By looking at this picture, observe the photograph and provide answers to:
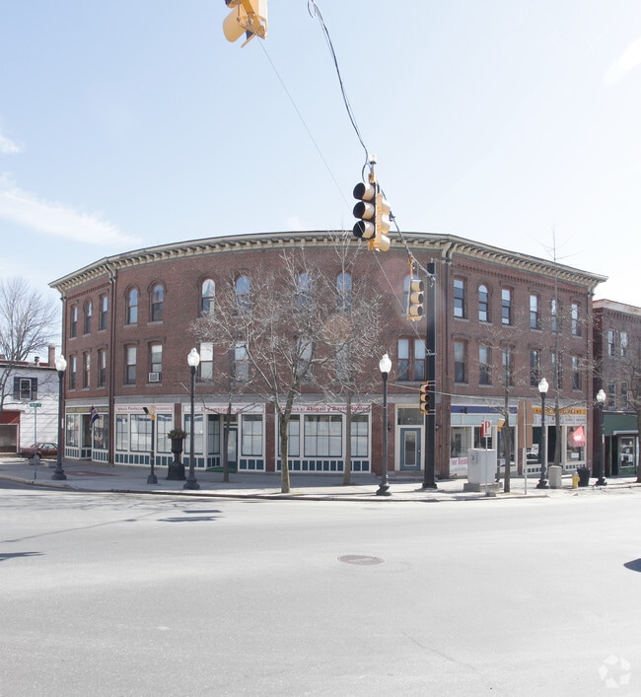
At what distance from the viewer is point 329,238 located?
93.8 ft

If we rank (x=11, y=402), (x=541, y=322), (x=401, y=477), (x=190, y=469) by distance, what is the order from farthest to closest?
(x=11, y=402) → (x=541, y=322) → (x=401, y=477) → (x=190, y=469)

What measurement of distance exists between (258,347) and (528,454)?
56.0ft

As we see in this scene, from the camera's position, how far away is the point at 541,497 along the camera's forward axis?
24.1 metres

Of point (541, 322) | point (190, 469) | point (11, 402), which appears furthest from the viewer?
point (11, 402)

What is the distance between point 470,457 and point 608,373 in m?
18.3

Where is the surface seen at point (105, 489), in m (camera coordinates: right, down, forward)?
(-7.53, 4.93, 22.50)

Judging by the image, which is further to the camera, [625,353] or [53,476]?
[625,353]

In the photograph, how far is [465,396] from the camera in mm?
30344

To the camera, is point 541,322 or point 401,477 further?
point 541,322

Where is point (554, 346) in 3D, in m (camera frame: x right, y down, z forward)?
(12.21, -0.10, 33.56)

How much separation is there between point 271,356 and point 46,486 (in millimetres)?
9701

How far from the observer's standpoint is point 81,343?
38.3m

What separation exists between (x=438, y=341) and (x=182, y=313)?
12349 mm

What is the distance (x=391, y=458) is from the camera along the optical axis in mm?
28688

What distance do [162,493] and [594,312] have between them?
98.7ft

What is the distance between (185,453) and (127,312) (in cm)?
862

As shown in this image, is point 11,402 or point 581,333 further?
point 11,402

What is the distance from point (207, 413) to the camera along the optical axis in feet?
99.7

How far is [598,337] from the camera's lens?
131 ft

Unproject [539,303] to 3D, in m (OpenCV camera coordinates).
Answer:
(11.79, -2.44, 34.59)

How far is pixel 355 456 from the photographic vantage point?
94.5ft

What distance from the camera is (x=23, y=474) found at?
28.8 meters
